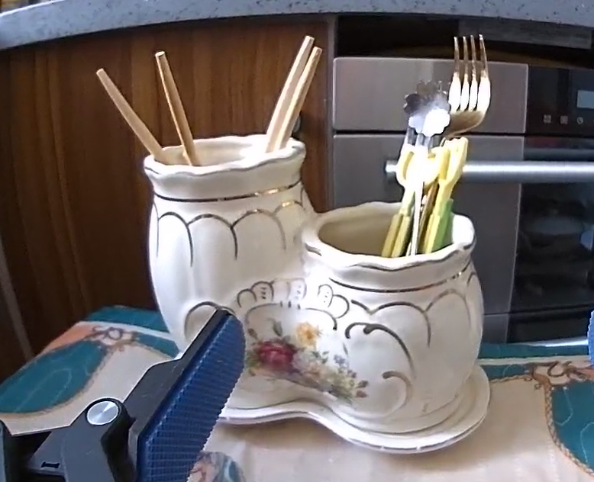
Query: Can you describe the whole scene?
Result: A white two-part ceramic holder decorated with flowers and gold lines sits on a cloth patterned in green and beige, with wooden chopsticks in its taller left part and a mix of metal and yellow-green utensils in its shorter right part. Behind it are a brown wooden cabinet panel, a built-in appliance with a metal handle that looks like an oven, and a grey countertop along the top. A black and blue gripper finger reaches in from the lower left.
Query: Give me the depth of the gold fork near [471, 78]. I need it in millimetres.
Result: 245 mm
Query: Range to the surface at [466, 358] (millimetres)?
Result: 203 mm
Query: What's the camera depth reading for the surface at [511, 306] (millimetres)?
Result: 501 mm
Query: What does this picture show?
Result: A white ceramic double holder with gold trim and a floral design stands on a patterned cloth, holding chopsticks on one side and forks and other utensils on the other.
